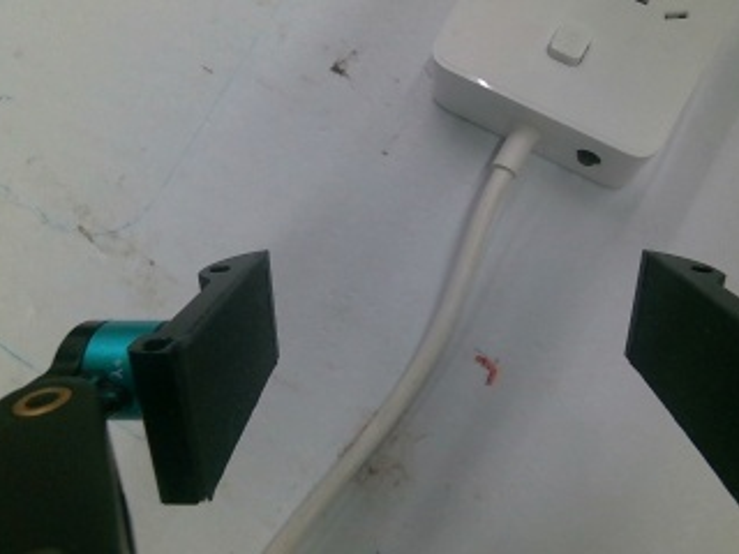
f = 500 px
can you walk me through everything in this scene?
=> a white power strip sits at the top right, with a pale cord running from it down to the bottom of the picture. the surface underneath is whitish and scuffed, with some dark smudges, faint blue lines and a small red mark. two black gripper jaws reach in from the left and right, and there's a shiny teal part by the left one.
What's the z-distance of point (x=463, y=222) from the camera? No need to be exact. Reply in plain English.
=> About 191 millimeters from the camera.
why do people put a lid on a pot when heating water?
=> the lid keeps heat in so the water boils faster.
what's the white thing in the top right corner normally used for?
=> it's used to plug in electrical devices and give them power.
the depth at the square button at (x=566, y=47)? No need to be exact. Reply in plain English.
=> Maybe 163 millimeters.
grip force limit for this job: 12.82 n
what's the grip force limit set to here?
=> 12.82 n
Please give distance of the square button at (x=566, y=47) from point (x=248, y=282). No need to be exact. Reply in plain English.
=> Roughly 136 millimeters.
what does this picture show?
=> it shows an open black gripper over a marked-up white surface with a white power strip and its cord.
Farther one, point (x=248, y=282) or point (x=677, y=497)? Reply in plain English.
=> Looks like point (x=677, y=497).
